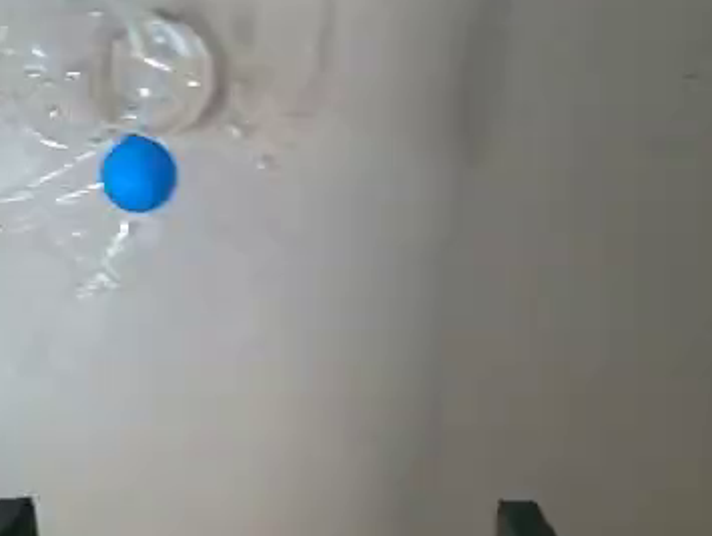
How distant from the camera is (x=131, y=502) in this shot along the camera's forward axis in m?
0.59

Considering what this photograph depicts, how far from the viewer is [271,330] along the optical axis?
1.812ft

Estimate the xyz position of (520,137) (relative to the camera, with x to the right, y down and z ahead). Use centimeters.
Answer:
(10.5, -8.4, 50.1)

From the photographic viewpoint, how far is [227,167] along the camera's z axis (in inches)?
21.20

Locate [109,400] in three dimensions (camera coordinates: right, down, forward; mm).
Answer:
(-188, 100, 584)

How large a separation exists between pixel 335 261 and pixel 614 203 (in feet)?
0.61

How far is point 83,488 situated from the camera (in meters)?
0.60

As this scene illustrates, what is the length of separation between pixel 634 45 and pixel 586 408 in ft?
0.77

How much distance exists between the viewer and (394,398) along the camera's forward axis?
1.788ft

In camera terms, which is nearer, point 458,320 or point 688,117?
point 688,117

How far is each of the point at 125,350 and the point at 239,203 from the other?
144 millimetres

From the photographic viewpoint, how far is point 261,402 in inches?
22.16

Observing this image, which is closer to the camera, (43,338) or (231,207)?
(231,207)

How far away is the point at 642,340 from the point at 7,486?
0.49 m

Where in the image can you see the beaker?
[143, 75]

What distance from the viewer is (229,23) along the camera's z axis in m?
0.52

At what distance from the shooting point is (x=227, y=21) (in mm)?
521

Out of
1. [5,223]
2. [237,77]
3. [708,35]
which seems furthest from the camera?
[5,223]
